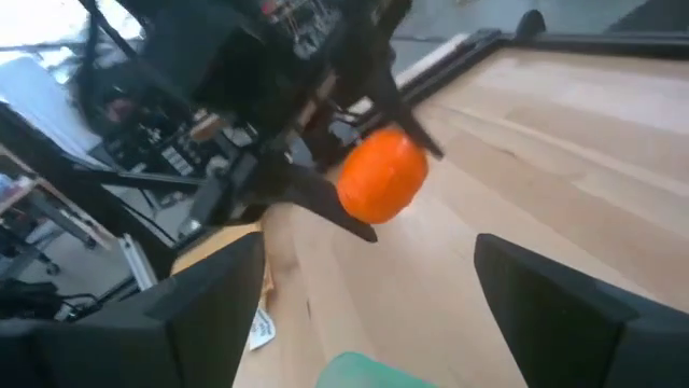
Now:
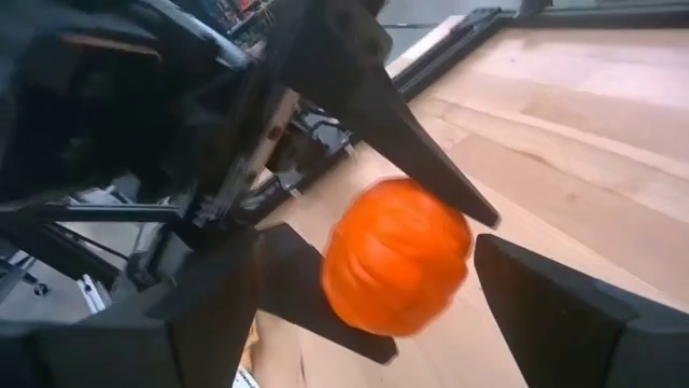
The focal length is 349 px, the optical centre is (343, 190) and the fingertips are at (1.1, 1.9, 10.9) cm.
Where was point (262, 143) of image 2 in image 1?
[309, 104]
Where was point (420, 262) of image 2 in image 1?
[398, 175]
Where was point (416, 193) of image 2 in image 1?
[400, 137]
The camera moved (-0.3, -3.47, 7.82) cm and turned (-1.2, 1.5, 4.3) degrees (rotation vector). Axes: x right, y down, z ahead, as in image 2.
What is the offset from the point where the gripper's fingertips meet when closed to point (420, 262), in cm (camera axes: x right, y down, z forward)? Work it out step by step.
Match in image 1: (398, 175)
Lens distortion: small
Corrected for the turn = (398, 175) rotated by (1.2, -1.5, -4.3) degrees = (387, 164)
Disparity in y = 164 − 262 = -98 px
Pixels from centre = 164 − 190 = -26 px
Depth = (focal length × move down − pixels from centre × move ahead) ÷ disparity = (349 × (-3.47) − (-26) × 7.82) ÷ (-98) = (-1211.03 − (-203.32)) ÷ (-98) = -1007.71 ÷ (-98) = 10.3 cm
Right of the camera = (x − centre x) × depth ÷ focal length = (420 − 343) × 10.3 ÷ 349 = 2.3 cm
Down from the camera = (y − centre y) × depth ÷ focal length = (262 − 190) × 10.3 ÷ 349 = 2.1 cm
Offset = (right, down, depth) − fingertips = (2.3, 2.1, 10.3) − (1.1, 1.9, 10.9) = (1.2, 0.2, -0.6) cm
Between the fingers? yes
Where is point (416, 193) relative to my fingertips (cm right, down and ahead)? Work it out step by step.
Match in image 1: (400, 137)
Lens distortion: small
Corrected for the turn = (400, 137) rotated by (1.2, -1.5, -4.3) degrees = (386, 126)
Disparity in y = 126 − 193 = -67 px
Pixels from centre = 126 − 190 = -64 px
Depth = (focal length × move down − pixels from centre × move ahead) ÷ disparity = (349 × (-3.47) − (-64) × 7.82) ÷ (-67) = (-1211.03 − (-500.48)) ÷ (-67) = -710.55 ÷ (-67) = 10.6 cm
Right of the camera = (x − centre x) × depth ÷ focal length = (416 − 343) × 10.6 ÷ 349 = 2.2 cm
Down from the camera = (y − centre y) × depth ÷ focal length = (193 − 190) × 10.6 ÷ 349 = 0.1 cm
Offset = (right, down, depth) − fingertips = (2.2, 0.1, 10.6) − (1.1, 1.9, 10.9) = (1.1, -1.8, -0.3) cm
Between the fingers? maybe
